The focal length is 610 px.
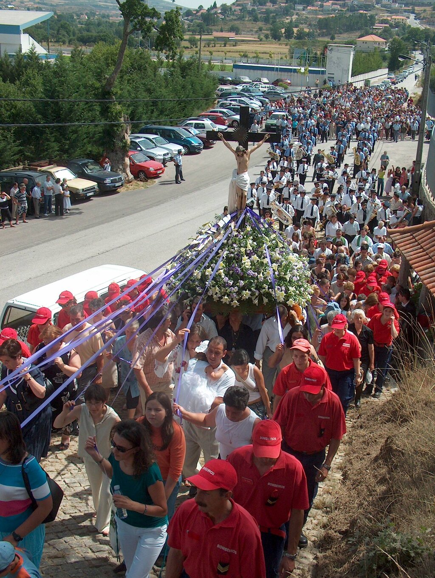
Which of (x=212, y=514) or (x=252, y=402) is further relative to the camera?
(x=252, y=402)

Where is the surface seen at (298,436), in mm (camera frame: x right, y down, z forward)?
(701, 1278, 5320)

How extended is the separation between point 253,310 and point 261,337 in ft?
1.20

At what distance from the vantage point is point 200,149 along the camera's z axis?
3475 cm

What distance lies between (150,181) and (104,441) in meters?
23.8

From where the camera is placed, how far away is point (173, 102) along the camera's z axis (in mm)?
39344

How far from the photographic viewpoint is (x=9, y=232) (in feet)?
67.6

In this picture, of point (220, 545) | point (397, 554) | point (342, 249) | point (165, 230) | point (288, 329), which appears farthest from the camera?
point (165, 230)

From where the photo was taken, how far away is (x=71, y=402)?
578 cm

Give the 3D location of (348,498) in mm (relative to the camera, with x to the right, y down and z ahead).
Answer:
(1280, 2052, 6016)

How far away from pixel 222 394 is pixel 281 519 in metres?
1.91

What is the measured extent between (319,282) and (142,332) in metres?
4.08

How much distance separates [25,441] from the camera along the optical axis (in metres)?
5.91

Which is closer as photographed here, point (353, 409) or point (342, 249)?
point (353, 409)

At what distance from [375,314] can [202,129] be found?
30.2 metres

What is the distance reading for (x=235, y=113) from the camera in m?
42.0

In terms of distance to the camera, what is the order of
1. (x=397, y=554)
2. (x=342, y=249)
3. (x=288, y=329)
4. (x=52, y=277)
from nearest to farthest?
(x=397, y=554), (x=288, y=329), (x=342, y=249), (x=52, y=277)

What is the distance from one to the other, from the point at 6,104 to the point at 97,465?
23599 mm

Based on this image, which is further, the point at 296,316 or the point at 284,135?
the point at 284,135

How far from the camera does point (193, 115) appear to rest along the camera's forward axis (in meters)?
43.2

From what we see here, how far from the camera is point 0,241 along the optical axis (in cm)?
1961

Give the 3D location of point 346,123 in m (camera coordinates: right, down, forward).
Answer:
(7.91, -10.11, 37.66)

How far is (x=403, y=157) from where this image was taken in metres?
33.8
